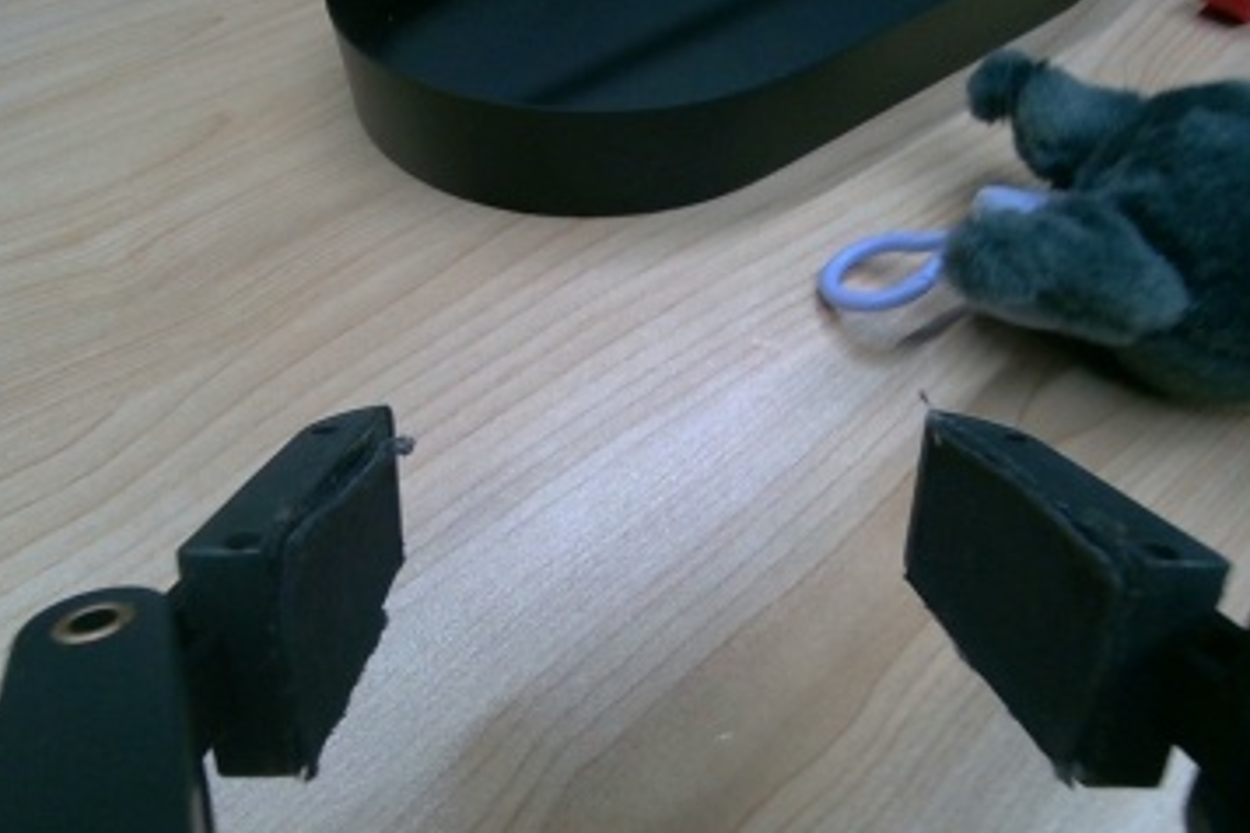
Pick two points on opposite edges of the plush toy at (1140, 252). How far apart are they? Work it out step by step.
True size ≈ 5.5 cm
Edges: (1126, 369), (1159, 95)
Size in the image = √((1159 − 1126)² + (369 − 95)²) = 276 px
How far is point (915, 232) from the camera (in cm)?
18.4
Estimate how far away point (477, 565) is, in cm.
14.0
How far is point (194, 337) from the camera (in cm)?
17.4
